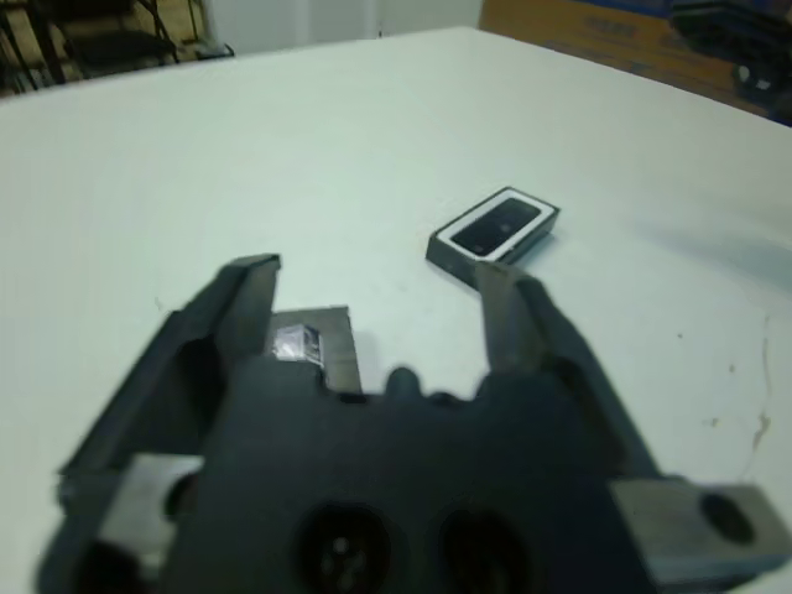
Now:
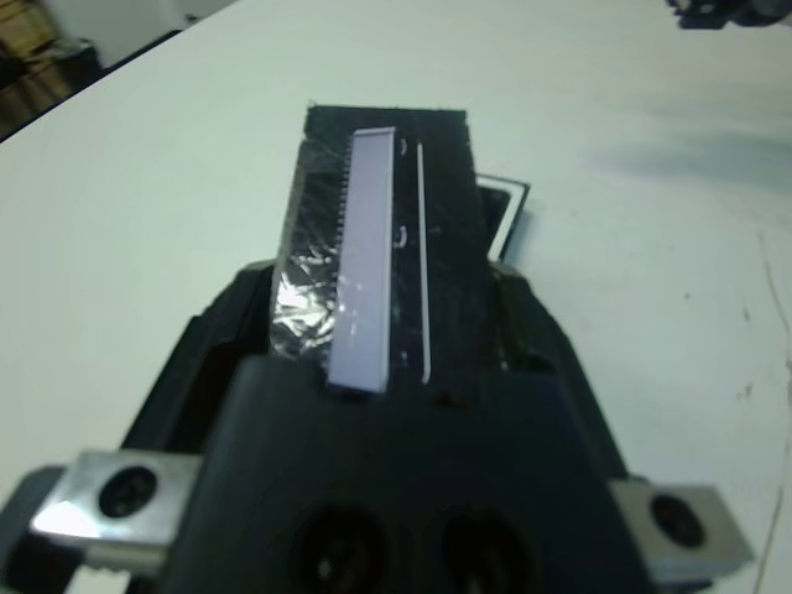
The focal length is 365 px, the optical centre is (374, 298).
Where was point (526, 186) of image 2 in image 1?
[556, 209]
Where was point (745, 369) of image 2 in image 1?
[717, 406]
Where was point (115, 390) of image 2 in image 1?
[154, 247]
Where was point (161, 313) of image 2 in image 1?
[214, 210]
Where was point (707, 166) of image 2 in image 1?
[731, 253]
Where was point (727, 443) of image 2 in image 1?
[679, 456]
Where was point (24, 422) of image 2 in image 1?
[70, 244]
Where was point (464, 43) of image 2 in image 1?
[542, 114]
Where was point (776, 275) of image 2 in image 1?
[771, 348]
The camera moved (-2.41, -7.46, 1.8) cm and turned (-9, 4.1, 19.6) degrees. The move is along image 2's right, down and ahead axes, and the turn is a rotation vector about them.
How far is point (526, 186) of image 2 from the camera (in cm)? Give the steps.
Match in image 1: (556, 209)
Lens distortion: small
Corrected for the turn = (556, 209) rotated by (9, -4.1, -19.6) degrees = (484, 95)
Disparity in y = 95 - 186 = -91 px
Pixels from centre = 95 - 298 = -203 px
Depth = (focal length * move down - pixels from centre * move ahead) / disparity = (365 * (-7.46) - (-203) * 1.8) / (-91) = (-2722.9 - (-365.4)) / (-91) = -2357.5 / (-91) = 25.9 cm
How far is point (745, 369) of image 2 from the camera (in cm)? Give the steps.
Match in image 1: (717, 406)
Lens distortion: too large to triangulate
Estimated depth: about 19.2 cm
